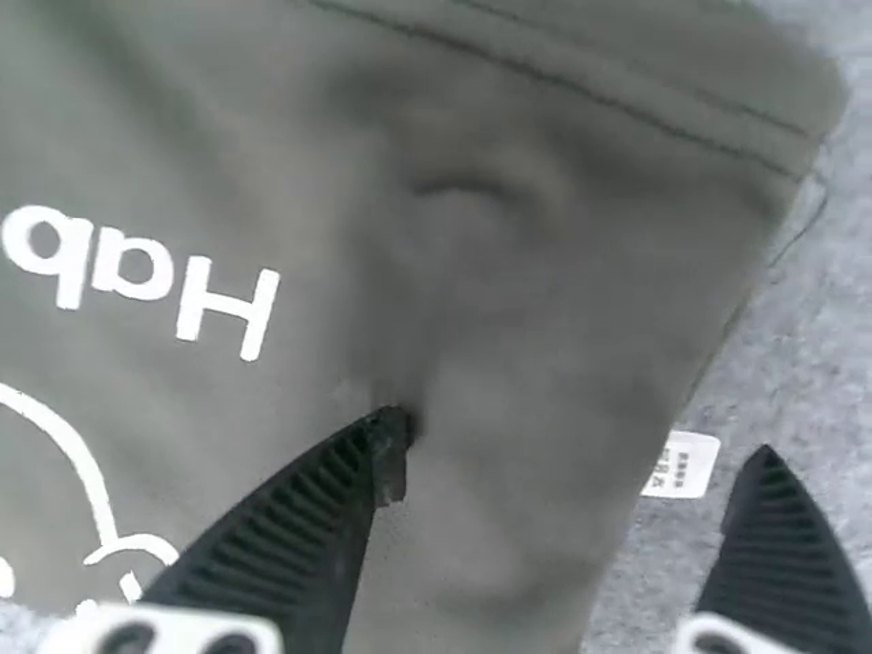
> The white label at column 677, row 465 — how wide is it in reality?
Around 0.5 in.
